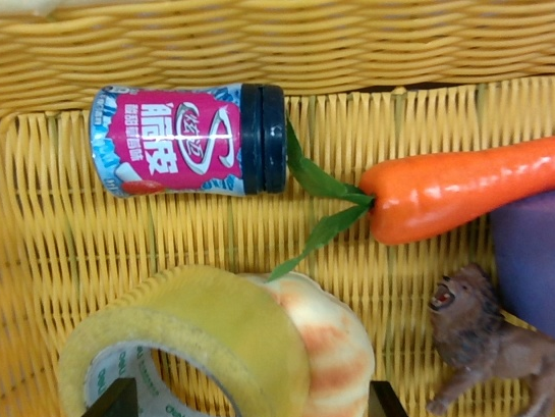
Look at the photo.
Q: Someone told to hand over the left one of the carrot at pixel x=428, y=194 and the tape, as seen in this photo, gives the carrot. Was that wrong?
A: Yes
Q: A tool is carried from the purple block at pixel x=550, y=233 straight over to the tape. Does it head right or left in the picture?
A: Left
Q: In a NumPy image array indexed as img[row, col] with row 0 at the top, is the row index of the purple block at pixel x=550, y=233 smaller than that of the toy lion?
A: Yes
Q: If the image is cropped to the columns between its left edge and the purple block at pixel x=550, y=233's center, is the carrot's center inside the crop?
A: Yes
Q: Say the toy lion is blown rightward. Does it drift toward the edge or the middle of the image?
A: The edge
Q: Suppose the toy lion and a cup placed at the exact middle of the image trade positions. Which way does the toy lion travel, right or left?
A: Left
